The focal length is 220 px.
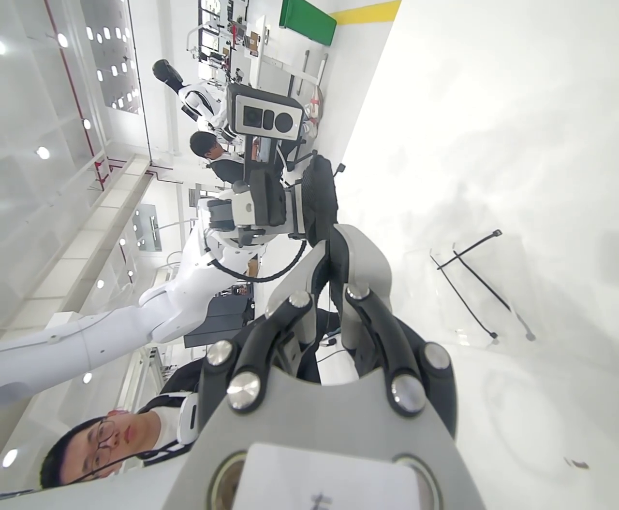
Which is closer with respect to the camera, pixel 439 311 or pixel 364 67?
pixel 439 311

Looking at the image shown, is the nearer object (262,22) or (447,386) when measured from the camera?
(447,386)

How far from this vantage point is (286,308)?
0.08 metres

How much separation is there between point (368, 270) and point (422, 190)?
8.66 inches

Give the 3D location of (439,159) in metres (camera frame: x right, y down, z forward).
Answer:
(0.133, -0.094, 0.255)

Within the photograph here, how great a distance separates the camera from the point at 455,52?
24.7 centimetres

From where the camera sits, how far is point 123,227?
4974 millimetres

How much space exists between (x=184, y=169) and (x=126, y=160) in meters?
1.31

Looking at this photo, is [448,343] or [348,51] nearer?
[448,343]

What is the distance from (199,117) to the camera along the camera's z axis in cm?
229.5

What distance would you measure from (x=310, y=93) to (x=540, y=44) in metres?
2.78

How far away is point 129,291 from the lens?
5.13m

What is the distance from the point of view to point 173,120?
18.176ft

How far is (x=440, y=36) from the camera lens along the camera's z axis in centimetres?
26.6

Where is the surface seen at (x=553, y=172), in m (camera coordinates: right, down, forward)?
(0.175, -0.051, 0.167)

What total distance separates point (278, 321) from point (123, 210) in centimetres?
693.0

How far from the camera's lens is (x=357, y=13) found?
5.564ft

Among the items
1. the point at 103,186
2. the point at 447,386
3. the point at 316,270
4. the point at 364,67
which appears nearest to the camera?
the point at 447,386

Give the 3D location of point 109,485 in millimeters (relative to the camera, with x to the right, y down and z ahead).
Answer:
(-274, 310, 264)

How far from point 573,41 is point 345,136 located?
173.7 cm

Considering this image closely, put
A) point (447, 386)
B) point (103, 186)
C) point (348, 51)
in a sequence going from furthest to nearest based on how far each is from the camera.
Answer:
point (103, 186), point (348, 51), point (447, 386)

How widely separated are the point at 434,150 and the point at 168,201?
277.70 inches

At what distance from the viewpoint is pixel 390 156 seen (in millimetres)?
330
